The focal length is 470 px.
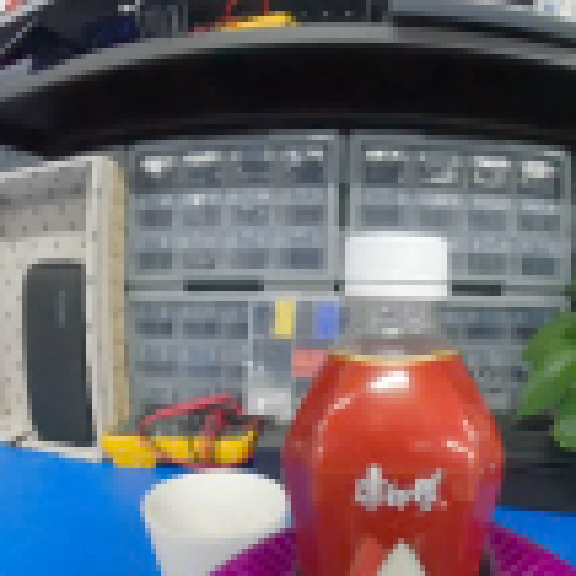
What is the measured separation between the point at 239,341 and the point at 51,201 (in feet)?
1.112

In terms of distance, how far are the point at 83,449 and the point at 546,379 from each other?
0.525 metres

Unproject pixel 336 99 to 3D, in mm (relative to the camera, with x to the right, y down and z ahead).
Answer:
(54, -250, 586)

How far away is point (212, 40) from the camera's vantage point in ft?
1.397

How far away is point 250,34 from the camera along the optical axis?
1.377ft

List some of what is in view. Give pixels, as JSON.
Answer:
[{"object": "blue table", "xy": [2, 546]}]

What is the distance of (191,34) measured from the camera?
0.430 metres

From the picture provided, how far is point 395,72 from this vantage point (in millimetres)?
474

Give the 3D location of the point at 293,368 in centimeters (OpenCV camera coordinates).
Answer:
(0.4, 8.6, 50.2)

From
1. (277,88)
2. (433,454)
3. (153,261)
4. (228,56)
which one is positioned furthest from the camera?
(153,261)

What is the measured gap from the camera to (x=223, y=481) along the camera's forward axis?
29.1 cm

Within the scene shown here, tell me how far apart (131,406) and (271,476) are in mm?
257

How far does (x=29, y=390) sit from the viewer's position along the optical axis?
53.0 centimetres

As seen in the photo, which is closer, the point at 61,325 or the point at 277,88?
the point at 61,325

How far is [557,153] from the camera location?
1.648 ft

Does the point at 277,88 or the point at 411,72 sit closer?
the point at 411,72

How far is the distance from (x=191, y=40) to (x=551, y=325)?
47.5cm

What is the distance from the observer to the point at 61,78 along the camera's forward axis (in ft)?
1.500
